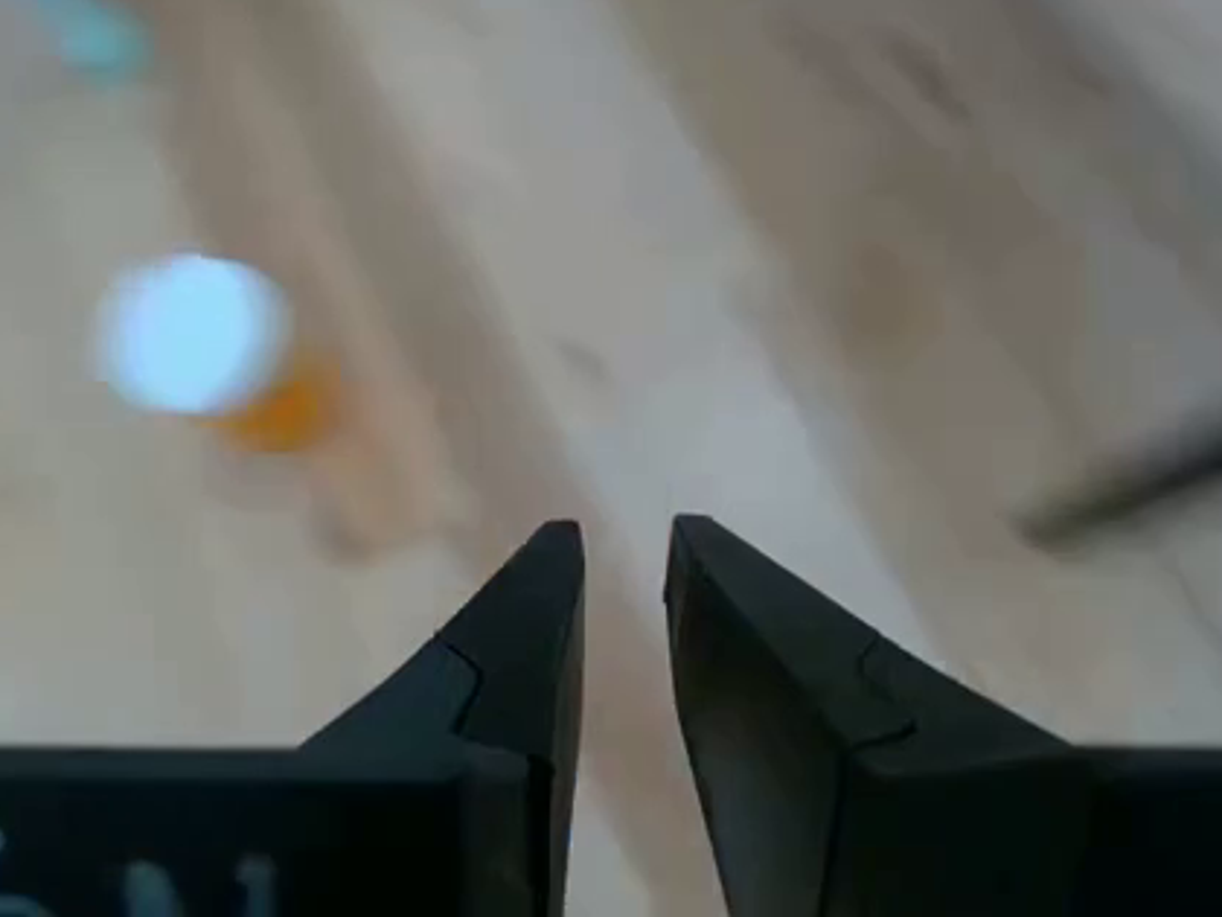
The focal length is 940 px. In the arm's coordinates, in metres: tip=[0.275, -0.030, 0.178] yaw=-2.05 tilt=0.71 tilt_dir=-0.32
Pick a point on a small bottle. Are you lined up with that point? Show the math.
Small bottle: at (208, 362)
Where the gripper would land if lowered straight down: (655, 669)
Offset right in the picture ≈ -0.116 m
Offset up in the picture ≈ 0.075 m
Picture right, in the arm's axes = (cos(yaw), sin(yaw)) = (cos(-2.05), sin(-2.05)) = (-0.461, -0.887)
Picture up, in the arm's axes = (-sin(yaw), cos(yaw)) = (0.887, -0.461)
Move = offset right × picture right + offset up × picture up = -0.116 × (-0.461, -0.887) + 0.075 × (0.887, -0.461) = (0.120, 0.068) m
Goal = tip + move = (0.275, -0.030) + (0.120, 0.068) = (0.395, 0.038) m
Distance to move = √(0.120² + 0.068²) = 0.138 m
Lined up (within 0.02 m)? 0.138 ≥ 0.02, so no
